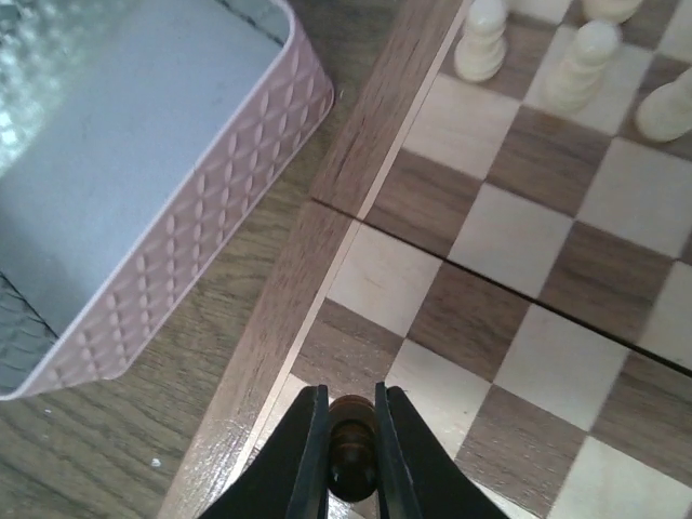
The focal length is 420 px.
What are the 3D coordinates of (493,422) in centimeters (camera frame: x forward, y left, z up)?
(13.2, -4.7, -5.1)

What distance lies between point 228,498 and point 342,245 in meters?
0.10

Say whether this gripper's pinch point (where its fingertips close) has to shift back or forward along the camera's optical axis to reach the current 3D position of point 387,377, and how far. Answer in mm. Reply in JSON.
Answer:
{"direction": "forward", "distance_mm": 46}

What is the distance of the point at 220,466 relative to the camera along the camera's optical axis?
15.1 centimetres

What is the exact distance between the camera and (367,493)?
8.1 cm

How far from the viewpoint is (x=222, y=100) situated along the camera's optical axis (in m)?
0.19

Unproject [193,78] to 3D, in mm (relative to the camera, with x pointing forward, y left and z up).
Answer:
(196, 71, 85)

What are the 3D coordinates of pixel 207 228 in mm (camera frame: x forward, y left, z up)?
(166, 54, 12)

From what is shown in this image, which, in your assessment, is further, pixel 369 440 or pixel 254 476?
pixel 369 440

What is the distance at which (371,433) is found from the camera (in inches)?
3.45

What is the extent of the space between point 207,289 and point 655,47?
7.39 inches

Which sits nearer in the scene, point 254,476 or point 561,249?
point 254,476

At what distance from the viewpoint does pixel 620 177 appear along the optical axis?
131mm

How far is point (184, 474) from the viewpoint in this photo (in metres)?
0.15

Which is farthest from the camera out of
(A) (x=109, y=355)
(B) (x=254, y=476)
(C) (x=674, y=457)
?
(A) (x=109, y=355)

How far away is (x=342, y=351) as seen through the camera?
0.14 m

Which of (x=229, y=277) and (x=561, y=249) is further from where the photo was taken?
(x=229, y=277)

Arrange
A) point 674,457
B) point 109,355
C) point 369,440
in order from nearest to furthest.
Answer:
point 369,440 < point 674,457 < point 109,355

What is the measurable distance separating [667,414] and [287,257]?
0.419 feet

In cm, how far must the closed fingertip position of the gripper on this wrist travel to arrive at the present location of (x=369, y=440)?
1.1

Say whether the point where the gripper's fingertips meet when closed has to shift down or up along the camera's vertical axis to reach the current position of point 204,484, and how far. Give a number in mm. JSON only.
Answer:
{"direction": "down", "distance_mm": 48}

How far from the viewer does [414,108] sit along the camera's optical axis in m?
0.15

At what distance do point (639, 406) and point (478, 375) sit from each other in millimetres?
46

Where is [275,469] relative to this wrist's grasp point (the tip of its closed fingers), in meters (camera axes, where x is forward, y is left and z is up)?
(-0.037, 0.011, 0.005)

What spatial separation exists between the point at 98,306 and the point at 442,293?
117 millimetres

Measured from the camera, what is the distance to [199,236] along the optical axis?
6.50 inches

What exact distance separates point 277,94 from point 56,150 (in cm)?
14.0
